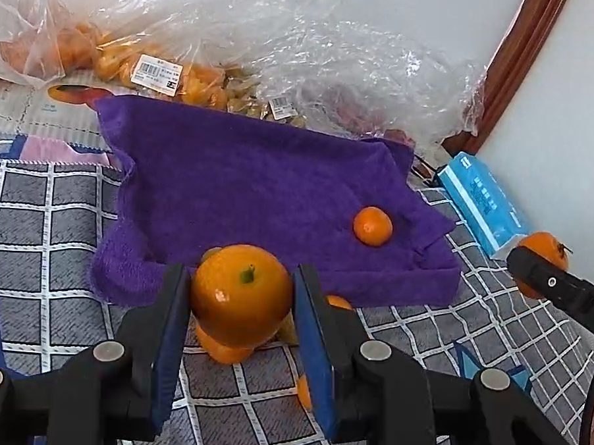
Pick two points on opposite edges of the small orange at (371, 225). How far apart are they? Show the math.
Real size ~ 4.1 cm
Opposite edges: (358, 212), (387, 241)
Size in pixels = sqrt((387 - 358)**2 + (241 - 212)**2) = 41 px
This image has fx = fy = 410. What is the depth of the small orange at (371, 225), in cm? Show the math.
Depth = focal length * real size / size in pixels = 410 * 4.1 / 41 = 41.0 cm
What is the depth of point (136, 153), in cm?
34.4
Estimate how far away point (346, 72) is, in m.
0.48
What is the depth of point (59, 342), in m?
0.21
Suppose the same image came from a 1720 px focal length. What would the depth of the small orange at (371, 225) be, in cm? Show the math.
Depth = focal length * real size / size in pixels = 1720 * 4.1 / 41 = 172.0 cm
